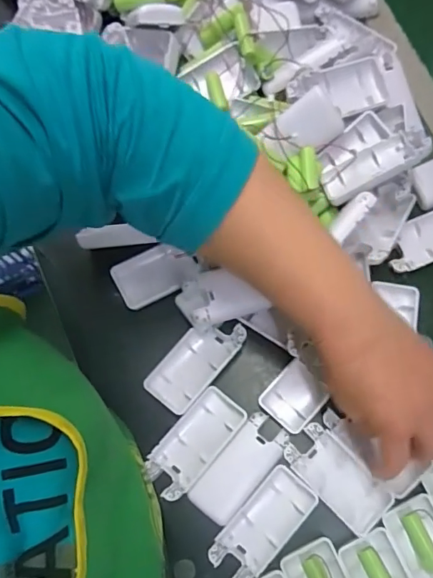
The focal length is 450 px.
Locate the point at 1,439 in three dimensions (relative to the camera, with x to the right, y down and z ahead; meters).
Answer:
(-0.104, 0.075, 0.227)

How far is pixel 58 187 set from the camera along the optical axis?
0.880 ft

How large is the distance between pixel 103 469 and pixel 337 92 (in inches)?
14.99

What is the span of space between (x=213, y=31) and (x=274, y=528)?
0.472m

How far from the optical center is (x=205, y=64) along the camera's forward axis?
1.570ft

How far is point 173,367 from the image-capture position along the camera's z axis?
410 millimetres

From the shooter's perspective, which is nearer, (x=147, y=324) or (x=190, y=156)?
(x=190, y=156)

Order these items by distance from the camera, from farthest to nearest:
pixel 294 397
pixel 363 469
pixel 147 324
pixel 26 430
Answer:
pixel 147 324 > pixel 294 397 > pixel 363 469 > pixel 26 430

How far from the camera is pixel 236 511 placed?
35.1 centimetres

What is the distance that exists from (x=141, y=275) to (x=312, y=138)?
19.9cm

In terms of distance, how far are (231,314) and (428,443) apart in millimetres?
192

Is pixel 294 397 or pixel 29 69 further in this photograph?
pixel 294 397

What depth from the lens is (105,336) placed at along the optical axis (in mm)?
431

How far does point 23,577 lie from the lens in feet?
0.712

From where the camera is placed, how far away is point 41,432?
0.240 metres

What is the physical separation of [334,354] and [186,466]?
0.560 ft

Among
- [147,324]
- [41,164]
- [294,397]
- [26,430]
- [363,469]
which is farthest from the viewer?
[147,324]

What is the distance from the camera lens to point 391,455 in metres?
0.302

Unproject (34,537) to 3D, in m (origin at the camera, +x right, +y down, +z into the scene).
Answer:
(-0.092, 0.127, 0.226)

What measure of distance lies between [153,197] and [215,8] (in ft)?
0.945

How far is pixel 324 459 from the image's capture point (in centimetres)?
36.5

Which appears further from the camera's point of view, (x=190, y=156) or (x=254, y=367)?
(x=254, y=367)

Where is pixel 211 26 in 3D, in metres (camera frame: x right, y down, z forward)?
(0.000, -0.249, 0.495)
